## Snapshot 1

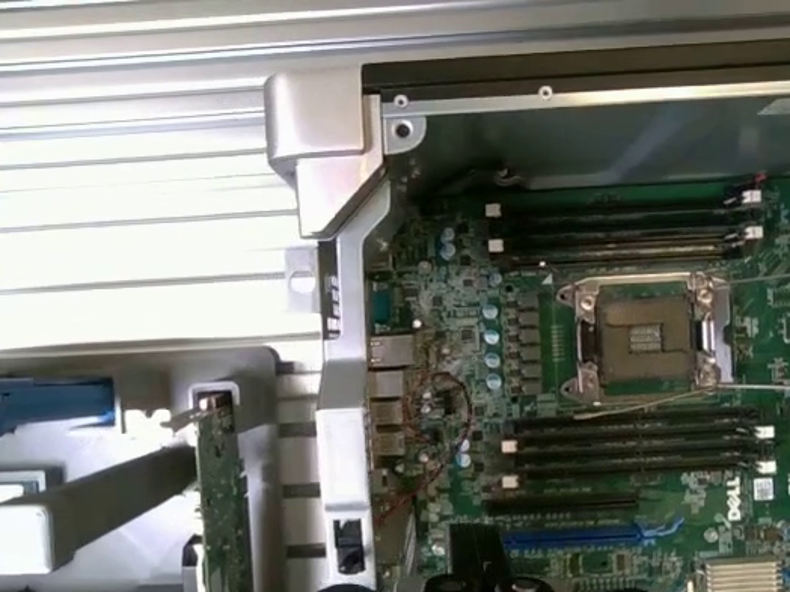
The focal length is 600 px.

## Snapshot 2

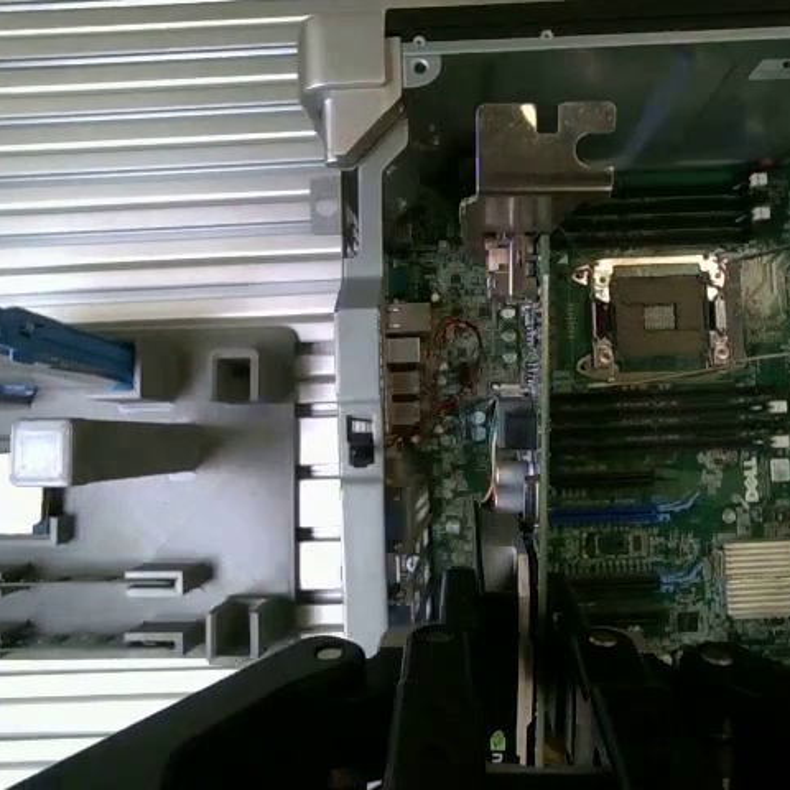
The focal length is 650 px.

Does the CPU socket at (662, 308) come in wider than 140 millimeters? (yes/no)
No.
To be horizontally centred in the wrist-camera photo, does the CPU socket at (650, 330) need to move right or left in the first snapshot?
Left.
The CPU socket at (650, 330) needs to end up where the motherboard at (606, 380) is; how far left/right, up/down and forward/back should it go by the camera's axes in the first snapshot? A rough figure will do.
26 millimeters to the left, 29 millimeters down, 1 millimeter forward.
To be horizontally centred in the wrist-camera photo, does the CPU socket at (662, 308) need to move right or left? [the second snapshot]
Left.
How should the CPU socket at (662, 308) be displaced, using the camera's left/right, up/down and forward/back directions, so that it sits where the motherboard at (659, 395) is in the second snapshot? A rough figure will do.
3 millimeters to the left, 53 millimeters down, 4 millimeters back.
